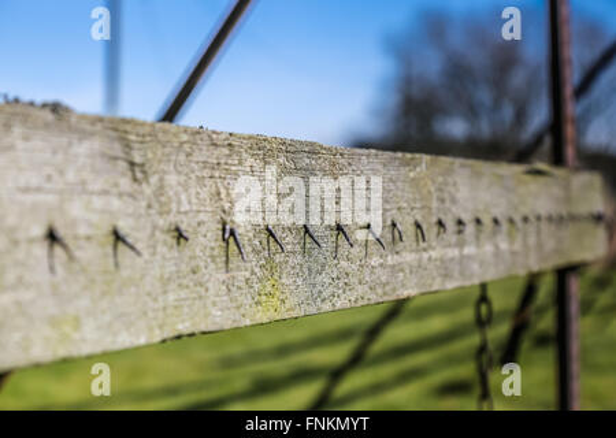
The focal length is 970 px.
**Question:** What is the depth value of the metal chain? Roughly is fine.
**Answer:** 1.2 m

